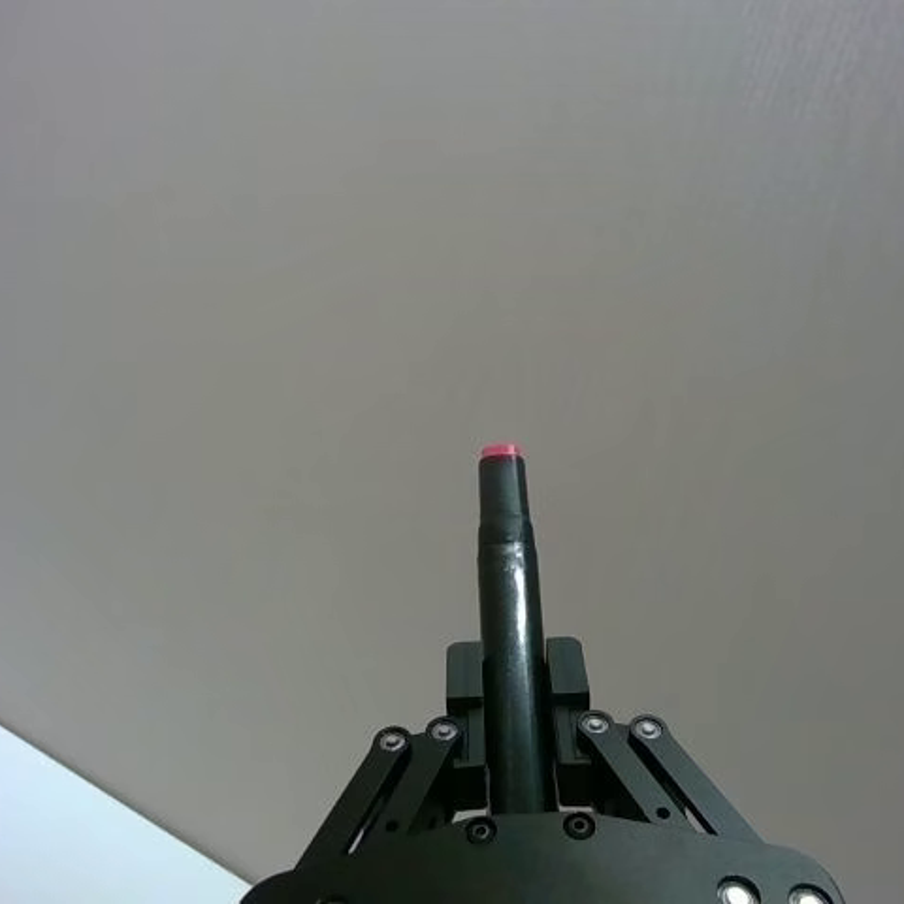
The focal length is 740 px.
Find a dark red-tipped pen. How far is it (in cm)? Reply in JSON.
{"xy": [509, 592], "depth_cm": 16.7}
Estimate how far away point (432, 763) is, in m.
0.14
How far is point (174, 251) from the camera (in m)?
0.36
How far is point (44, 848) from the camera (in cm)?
31.2
